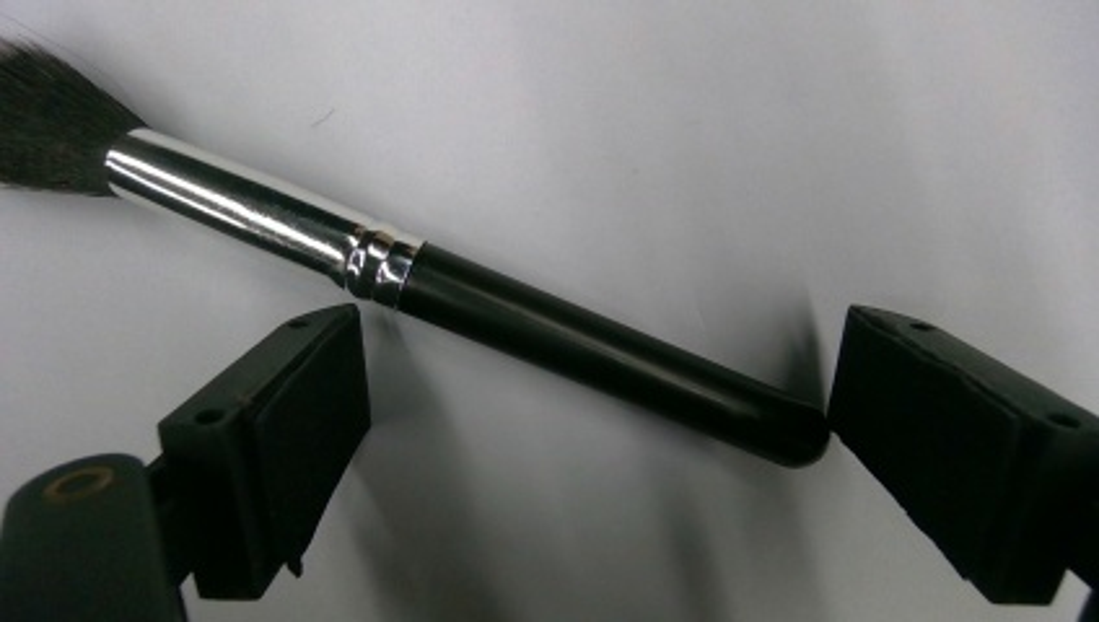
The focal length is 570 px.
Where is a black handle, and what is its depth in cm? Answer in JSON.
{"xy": [460, 296], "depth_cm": 8.6}
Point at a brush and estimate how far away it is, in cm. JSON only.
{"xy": [81, 149], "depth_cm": 8.1}
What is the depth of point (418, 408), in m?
0.099
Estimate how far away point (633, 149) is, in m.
0.097
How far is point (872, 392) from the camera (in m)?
0.079
